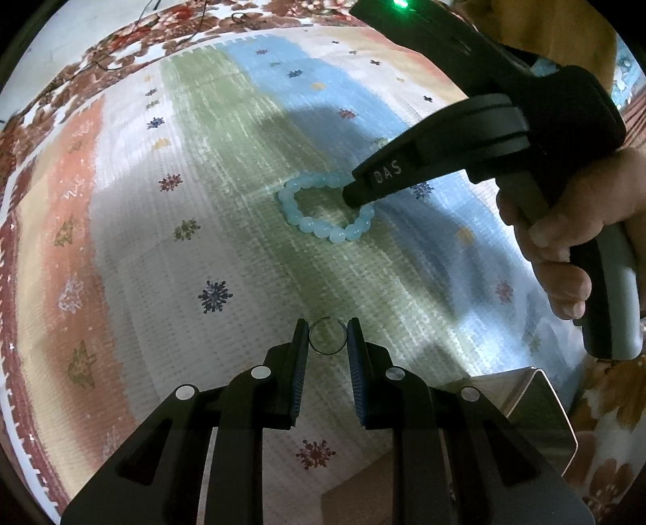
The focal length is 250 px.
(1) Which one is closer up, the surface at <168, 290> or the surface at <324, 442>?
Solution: surface at <324, 442>
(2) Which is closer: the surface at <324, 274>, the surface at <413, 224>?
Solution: surface at <324, 274>
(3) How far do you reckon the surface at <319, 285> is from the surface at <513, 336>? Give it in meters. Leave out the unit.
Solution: 0.17
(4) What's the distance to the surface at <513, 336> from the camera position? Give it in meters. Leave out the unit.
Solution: 0.16
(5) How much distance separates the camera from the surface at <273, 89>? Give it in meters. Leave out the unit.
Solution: 0.24
